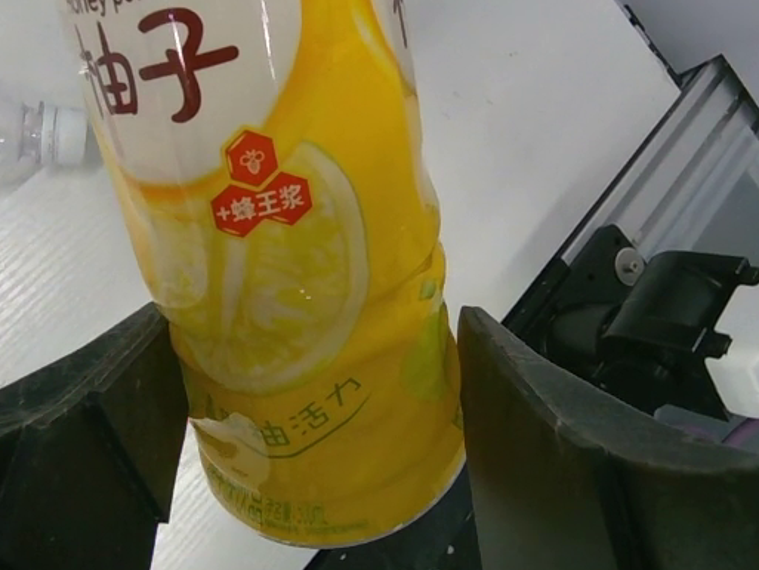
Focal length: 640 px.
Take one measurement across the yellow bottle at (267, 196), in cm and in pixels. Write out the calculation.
Real span ≈ 5.0 cm
Endpoints: (128, 225), (424, 165)
Span in the image = √((424 - 128)² + (225 - 165)²) = 302 px
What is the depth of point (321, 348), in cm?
10.9
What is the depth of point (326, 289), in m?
0.105
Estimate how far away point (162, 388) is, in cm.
11.9
